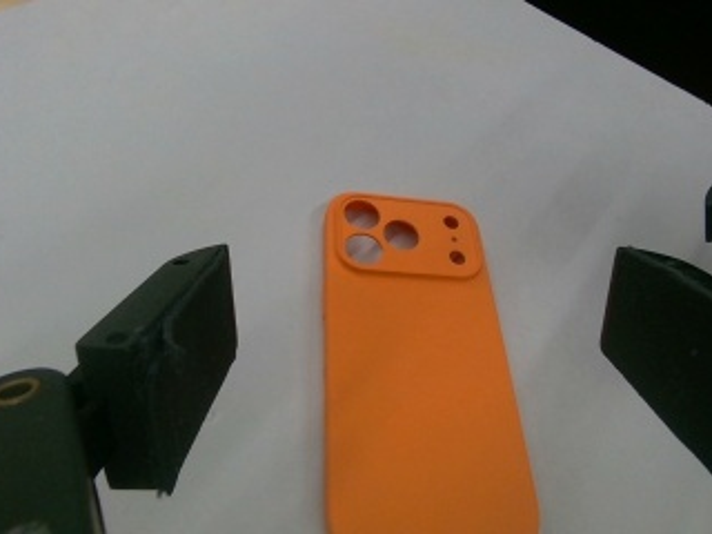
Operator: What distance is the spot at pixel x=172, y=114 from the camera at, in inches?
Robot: About 10.0 inches.
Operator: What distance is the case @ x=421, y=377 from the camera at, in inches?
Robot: About 7.4 inches.
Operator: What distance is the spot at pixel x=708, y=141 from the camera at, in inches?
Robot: About 13.1 inches.
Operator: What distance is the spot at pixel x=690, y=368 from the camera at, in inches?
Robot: About 3.1 inches.
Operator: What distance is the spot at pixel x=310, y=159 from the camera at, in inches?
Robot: About 10.0 inches.
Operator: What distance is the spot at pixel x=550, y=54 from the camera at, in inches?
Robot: About 14.1 inches.
